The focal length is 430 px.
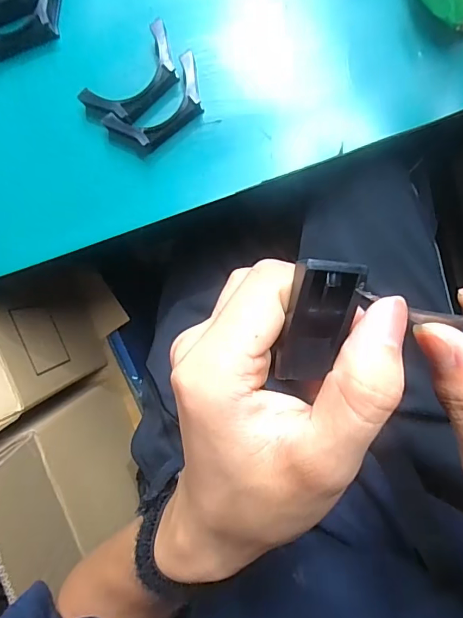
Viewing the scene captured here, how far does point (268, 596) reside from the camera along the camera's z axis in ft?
0.926

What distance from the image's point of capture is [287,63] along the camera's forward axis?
0.378 meters

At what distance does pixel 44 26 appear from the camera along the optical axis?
365 mm

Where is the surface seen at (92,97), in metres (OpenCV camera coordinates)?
(-0.118, -0.179, 0.367)

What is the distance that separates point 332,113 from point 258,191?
15.6cm

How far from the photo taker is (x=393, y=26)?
0.362 m

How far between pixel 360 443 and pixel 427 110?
0.329 metres

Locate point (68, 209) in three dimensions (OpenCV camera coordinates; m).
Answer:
(-0.149, -0.091, 0.397)

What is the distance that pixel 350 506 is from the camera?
382 millimetres

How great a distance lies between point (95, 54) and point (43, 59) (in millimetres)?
47

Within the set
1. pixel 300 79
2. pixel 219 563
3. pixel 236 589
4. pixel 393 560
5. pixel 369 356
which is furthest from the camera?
pixel 300 79

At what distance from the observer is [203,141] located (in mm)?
385

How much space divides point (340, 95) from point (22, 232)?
307 millimetres

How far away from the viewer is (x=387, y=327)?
13.3 centimetres

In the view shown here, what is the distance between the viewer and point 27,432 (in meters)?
0.482

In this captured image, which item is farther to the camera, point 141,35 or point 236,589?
point 141,35

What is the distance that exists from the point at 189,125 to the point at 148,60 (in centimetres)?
6.6

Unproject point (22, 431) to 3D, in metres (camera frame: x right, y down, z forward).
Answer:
(-0.231, 0.135, 0.478)

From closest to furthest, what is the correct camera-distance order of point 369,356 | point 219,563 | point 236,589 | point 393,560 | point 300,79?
point 369,356, point 219,563, point 236,589, point 393,560, point 300,79

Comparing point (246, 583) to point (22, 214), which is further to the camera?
point (22, 214)

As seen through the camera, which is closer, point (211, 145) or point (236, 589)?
point (236, 589)

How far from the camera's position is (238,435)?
143 millimetres

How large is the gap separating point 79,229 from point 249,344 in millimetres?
311
